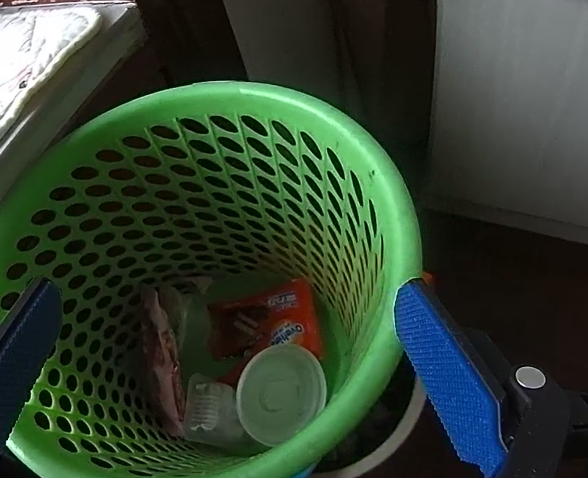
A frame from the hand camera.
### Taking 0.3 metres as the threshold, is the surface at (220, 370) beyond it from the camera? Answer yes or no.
Yes.

